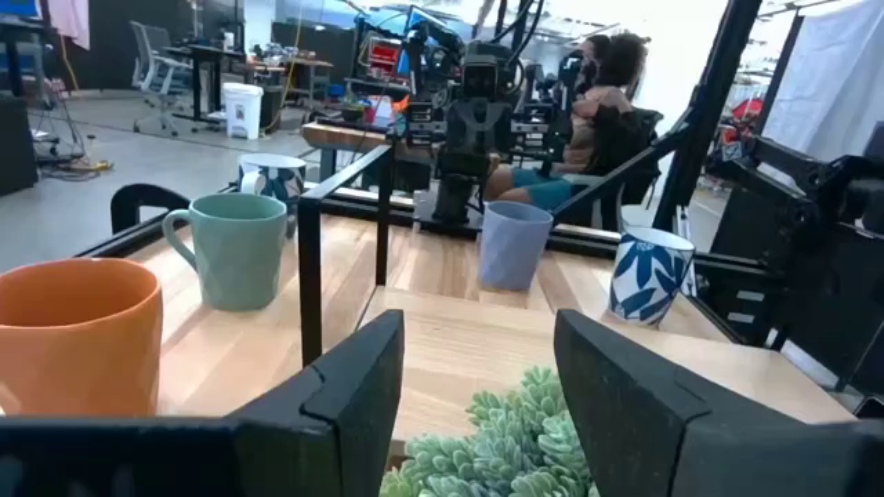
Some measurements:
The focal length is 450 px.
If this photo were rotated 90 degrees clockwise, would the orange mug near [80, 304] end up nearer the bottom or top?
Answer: Top.
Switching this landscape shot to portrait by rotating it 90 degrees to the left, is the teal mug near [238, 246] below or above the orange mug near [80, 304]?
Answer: Above.
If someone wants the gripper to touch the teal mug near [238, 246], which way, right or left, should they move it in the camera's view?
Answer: Left.
